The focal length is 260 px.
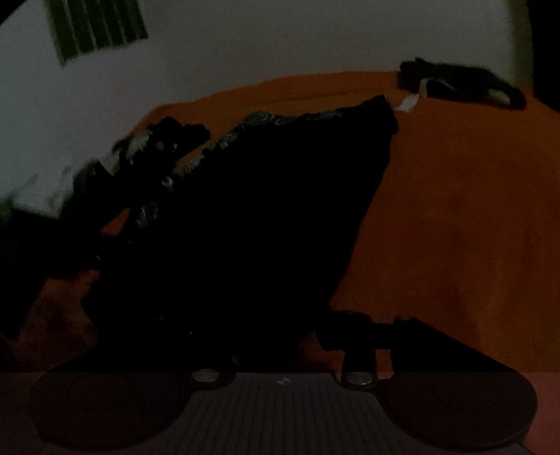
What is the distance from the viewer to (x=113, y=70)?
2.252 ft

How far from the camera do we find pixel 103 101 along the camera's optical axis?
672 mm

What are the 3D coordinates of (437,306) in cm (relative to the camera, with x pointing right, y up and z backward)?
(11.8, -4.8, -16.8)

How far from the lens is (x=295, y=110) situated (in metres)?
0.532

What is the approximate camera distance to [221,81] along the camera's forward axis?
39.11 inches

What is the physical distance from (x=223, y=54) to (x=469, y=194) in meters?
1.123

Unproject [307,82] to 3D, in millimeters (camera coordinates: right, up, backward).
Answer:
(78, 486, -684)

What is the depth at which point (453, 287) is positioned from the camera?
17.4 cm

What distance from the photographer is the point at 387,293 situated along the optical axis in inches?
7.30

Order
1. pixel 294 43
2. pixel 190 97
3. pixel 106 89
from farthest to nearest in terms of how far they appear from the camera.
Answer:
pixel 190 97
pixel 294 43
pixel 106 89

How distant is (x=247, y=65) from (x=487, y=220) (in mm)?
1095

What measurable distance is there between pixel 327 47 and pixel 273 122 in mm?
703

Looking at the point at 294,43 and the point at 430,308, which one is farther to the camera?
the point at 294,43

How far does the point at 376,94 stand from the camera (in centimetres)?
52.5

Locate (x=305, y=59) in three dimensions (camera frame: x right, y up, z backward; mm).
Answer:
(96, 751, -876)

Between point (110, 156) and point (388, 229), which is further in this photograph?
point (110, 156)

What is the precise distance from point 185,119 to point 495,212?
819 millimetres

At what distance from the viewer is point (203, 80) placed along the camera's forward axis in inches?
39.24

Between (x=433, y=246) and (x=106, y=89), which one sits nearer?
(x=433, y=246)

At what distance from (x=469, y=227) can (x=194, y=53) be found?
4.094ft

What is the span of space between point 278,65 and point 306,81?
0.342 metres

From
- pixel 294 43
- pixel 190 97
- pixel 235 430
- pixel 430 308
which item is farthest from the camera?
pixel 190 97

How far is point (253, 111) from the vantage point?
0.588 m
